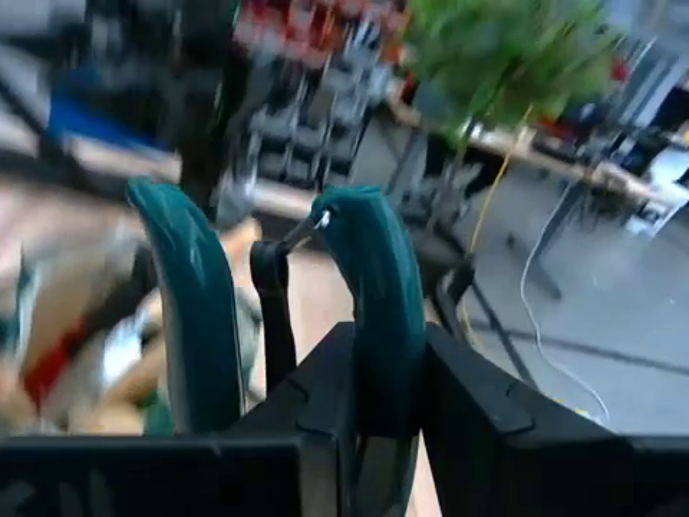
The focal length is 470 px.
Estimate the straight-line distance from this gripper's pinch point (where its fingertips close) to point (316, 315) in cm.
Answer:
46.6

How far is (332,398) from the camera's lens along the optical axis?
0.218ft

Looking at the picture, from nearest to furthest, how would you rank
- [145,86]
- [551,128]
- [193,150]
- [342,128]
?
[145,86] → [193,150] → [342,128] → [551,128]

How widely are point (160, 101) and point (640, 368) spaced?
291.0cm

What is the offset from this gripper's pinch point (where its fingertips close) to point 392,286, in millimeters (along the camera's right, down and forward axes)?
(0, -14, -23)

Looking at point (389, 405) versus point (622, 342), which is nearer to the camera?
point (389, 405)

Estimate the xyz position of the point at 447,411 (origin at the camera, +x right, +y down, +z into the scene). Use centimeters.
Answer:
(1.7, 2.5, 7.6)

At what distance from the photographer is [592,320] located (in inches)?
111.50

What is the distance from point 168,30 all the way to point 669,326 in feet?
12.210

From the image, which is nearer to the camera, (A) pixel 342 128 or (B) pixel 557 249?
(A) pixel 342 128

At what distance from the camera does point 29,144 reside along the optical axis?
0.616 m

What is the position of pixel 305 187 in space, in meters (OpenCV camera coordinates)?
(-0.201, -0.359, 2.333)

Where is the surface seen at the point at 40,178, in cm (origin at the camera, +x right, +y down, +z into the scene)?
(-38.5, -10.1, 57.3)

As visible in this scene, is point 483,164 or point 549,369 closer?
point 549,369

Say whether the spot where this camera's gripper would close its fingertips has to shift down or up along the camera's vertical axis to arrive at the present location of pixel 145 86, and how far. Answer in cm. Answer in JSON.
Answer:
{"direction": "up", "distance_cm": 18.0}

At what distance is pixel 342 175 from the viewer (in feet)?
7.633

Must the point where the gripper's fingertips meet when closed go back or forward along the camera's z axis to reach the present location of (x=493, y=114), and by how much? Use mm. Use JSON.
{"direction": "forward", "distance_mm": 384}

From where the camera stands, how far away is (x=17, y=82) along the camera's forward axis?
0.522m

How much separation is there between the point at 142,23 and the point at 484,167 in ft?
9.777

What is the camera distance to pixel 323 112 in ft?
7.136

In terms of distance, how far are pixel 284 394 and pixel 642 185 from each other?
3.452 metres

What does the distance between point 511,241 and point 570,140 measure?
89.3cm

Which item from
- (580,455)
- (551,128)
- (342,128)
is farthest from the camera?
(551,128)

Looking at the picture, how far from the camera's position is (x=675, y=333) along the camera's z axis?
3.105 m

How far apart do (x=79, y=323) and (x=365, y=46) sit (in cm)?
200.6

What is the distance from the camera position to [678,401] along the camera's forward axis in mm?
2420

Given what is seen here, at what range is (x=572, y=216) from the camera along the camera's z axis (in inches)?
118.52
